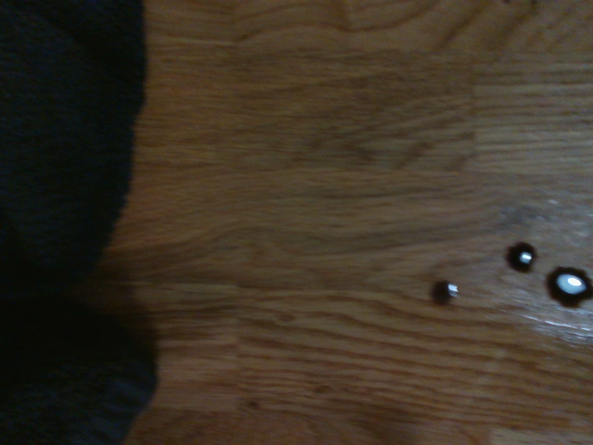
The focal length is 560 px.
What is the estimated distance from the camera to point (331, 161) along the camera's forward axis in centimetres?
23.6

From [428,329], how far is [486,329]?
0.023 meters

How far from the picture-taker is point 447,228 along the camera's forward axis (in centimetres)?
23.1

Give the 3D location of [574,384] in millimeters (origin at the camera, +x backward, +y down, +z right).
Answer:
(-224, 66, 109)

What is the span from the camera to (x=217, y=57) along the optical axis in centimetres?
24.2

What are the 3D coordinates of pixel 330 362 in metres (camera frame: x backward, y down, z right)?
(-0.229, 0.059, 0.013)

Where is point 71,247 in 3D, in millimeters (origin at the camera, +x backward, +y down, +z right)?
(-220, 12, -88)

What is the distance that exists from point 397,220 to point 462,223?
0.026 m

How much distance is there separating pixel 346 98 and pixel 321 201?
1.76 inches

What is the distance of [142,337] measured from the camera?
23.4 cm

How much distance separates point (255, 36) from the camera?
24.2cm

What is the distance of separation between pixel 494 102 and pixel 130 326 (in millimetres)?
177

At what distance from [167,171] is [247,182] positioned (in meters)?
0.035

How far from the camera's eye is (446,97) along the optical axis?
0.235 m

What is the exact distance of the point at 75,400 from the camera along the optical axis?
0.662 feet

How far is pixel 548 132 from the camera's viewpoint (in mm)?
232

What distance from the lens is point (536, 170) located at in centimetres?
23.1

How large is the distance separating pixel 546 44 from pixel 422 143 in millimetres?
65
